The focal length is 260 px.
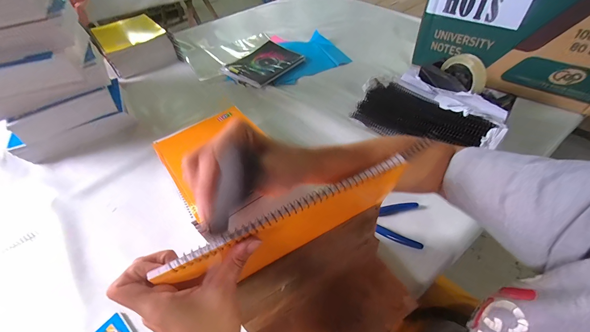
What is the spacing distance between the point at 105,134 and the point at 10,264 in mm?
309

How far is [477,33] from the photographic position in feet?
2.129

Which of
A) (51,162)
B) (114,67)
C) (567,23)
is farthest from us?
(114,67)

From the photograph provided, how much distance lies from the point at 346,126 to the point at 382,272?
34.5 cm

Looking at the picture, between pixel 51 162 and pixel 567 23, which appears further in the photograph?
pixel 51 162

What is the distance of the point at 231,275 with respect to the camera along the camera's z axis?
219mm

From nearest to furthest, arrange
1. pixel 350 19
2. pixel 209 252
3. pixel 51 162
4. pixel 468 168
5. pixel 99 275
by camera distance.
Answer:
pixel 209 252, pixel 468 168, pixel 99 275, pixel 51 162, pixel 350 19

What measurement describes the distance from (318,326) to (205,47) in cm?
91.9

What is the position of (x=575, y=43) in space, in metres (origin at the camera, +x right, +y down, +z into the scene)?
(0.556, -0.242, 0.522)

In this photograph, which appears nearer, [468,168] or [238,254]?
[238,254]

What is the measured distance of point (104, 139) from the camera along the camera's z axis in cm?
64.3

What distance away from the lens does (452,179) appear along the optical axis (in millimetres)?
281

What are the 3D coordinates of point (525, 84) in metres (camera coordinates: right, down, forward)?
(0.538, -0.190, 0.616)

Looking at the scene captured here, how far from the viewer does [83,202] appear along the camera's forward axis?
530 millimetres

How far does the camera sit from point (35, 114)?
570 mm

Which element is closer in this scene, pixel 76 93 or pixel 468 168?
pixel 468 168

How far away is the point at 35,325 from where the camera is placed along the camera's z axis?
40.5 centimetres

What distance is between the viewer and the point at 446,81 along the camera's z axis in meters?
0.554

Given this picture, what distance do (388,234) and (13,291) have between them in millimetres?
629

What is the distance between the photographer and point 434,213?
44.2 cm

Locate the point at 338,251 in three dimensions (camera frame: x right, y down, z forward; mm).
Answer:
(57, 109, 340)

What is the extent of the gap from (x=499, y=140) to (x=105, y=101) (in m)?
0.825

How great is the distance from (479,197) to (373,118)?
0.380 meters
